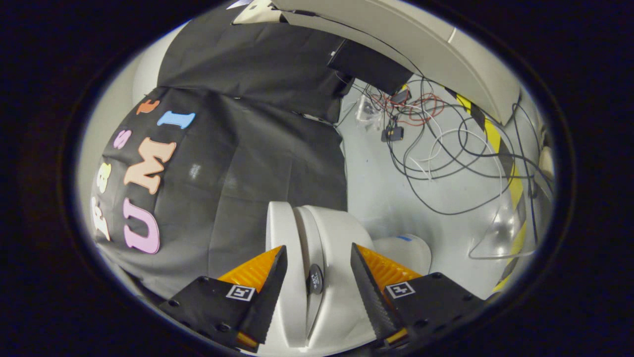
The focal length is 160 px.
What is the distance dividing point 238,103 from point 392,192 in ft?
3.620

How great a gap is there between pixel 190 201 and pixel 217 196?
0.142m

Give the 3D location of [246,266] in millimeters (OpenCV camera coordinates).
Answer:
(-52, 66, 93)

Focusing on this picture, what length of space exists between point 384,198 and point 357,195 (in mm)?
197

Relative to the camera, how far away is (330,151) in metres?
1.016

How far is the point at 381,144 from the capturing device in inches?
26.23

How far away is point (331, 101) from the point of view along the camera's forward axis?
1127mm

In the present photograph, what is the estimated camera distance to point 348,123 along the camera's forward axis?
1.013 meters

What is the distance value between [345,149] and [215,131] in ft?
2.661

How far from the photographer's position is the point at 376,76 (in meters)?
0.501

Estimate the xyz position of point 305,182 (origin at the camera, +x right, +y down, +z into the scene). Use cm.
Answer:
(-8.0, -1.7, 86.1)

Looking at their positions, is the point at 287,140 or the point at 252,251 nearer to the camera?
the point at 252,251

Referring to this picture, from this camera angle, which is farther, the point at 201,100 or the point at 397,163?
the point at 201,100

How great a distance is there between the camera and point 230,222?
0.622 metres

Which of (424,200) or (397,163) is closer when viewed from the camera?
(424,200)

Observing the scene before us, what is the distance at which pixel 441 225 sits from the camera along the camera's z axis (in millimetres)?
345

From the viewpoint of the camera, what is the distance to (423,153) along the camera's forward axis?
446 millimetres

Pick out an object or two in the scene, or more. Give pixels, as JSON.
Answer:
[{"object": "seat", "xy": [329, 233]}, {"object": "black box", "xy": [369, 64]}, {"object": "white toilet lid", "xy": [280, 223]}, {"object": "small dark round bumper", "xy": [315, 280]}, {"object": "yellow-black tape strip", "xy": [500, 144]}]
